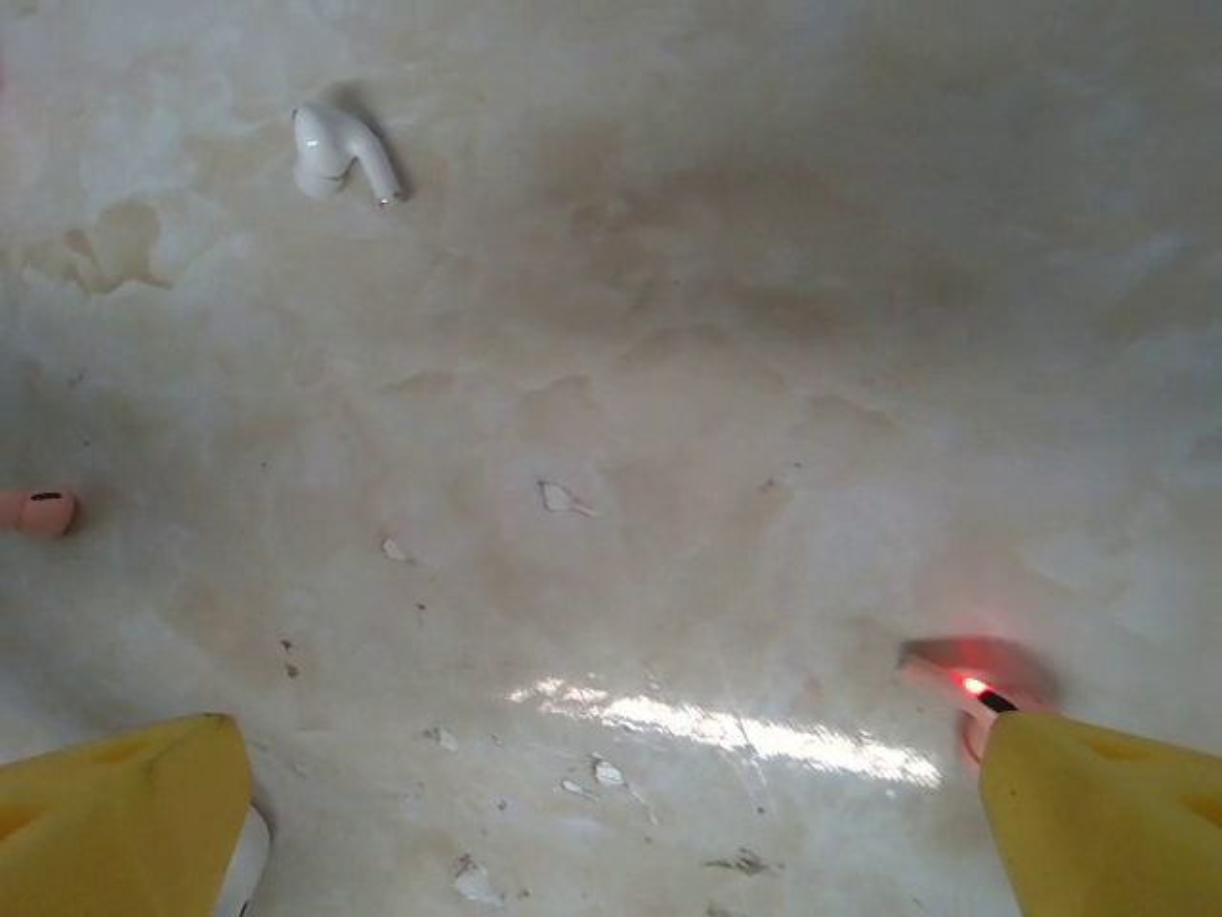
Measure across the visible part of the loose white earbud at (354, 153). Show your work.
Physical size ≈ 2.3 cm
Edges: (296, 153), (388, 153)
Size in pixels = 388 - 296 = 92 px
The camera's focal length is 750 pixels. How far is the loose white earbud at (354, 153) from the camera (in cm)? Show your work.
Depth = focal length × physical size / size in pixels = 750 × 2.3 / 92 = 18.7 cm
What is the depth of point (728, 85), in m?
0.162
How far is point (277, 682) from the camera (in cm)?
22.6
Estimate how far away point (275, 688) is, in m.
0.227
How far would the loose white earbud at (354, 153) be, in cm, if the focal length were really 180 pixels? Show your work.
Depth = focal length × physical size / size in pixels = 180 × 2.3 / 92 = 4.5 cm
